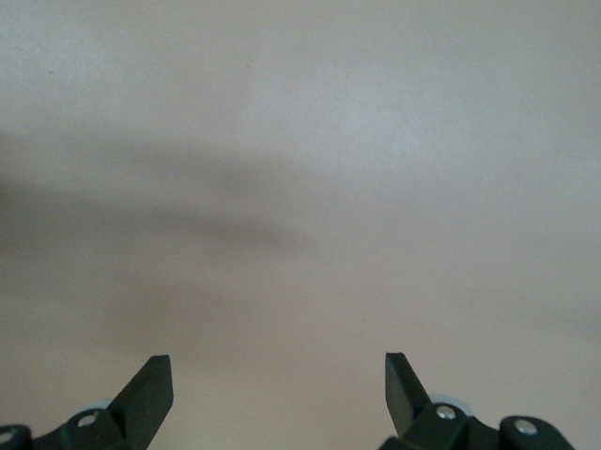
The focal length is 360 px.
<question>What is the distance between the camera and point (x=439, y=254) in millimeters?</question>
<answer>about 508 millimeters</answer>
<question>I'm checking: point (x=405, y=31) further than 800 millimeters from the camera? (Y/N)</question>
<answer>N</answer>
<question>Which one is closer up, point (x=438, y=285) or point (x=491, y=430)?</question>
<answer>point (x=491, y=430)</answer>
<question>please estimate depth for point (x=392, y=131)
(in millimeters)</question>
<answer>about 467 millimeters</answer>
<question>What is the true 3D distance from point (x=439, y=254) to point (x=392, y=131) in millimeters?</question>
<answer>about 183 millimeters</answer>
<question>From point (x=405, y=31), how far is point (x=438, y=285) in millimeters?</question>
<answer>about 339 millimeters</answer>
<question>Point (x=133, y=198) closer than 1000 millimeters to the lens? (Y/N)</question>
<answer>Y</answer>
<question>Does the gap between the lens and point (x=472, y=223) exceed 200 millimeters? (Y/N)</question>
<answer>Y</answer>
